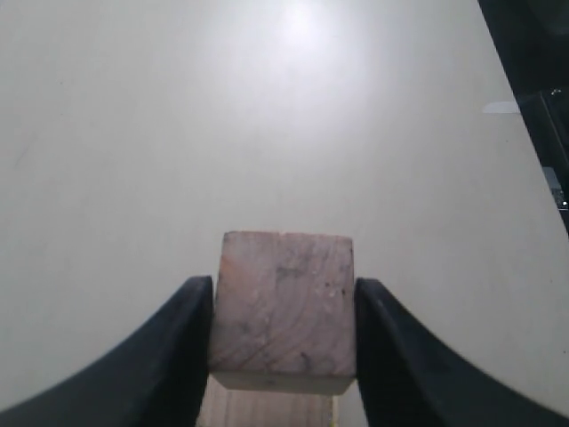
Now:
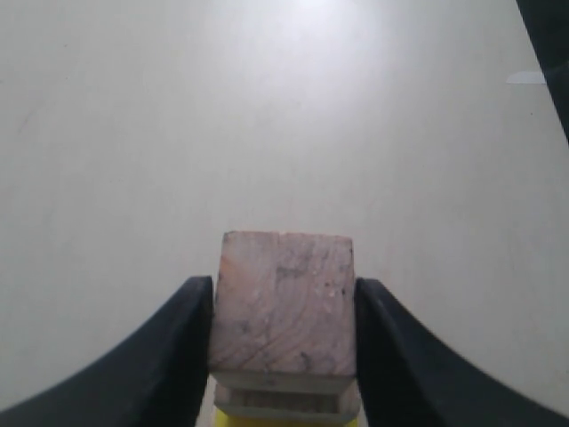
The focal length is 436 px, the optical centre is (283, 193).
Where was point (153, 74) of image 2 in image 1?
[145, 107]
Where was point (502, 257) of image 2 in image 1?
[481, 280]
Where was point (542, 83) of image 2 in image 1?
[517, 112]
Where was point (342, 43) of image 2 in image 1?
[326, 76]
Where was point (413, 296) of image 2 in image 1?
hidden
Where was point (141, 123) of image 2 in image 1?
[133, 155]
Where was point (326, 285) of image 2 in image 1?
moved
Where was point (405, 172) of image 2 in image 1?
[387, 198]
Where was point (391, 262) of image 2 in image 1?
hidden
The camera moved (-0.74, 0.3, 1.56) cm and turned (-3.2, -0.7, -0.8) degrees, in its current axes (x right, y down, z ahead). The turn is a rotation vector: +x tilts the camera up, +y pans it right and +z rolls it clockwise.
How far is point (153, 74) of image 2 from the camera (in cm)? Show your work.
In image 1: (145, 107)
Lens distortion: small
Without the rotation = (145, 107) rotated by (3.2, 0.7, 0.8) degrees = (151, 80)
Parallax in y = 80 − 74 = 6 px, too small to triangulate
Estimated depth ≈ 49.5 cm
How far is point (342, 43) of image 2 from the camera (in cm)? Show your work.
In image 1: (326, 76)
Lens distortion: small
Without the rotation = (326, 76) rotated by (3.2, 0.7, 0.8) degrees = (334, 50)
Parallax in x = 334 − 342 = -8 px, too small to triangulate
Estimated depth ≈ 52.2 cm
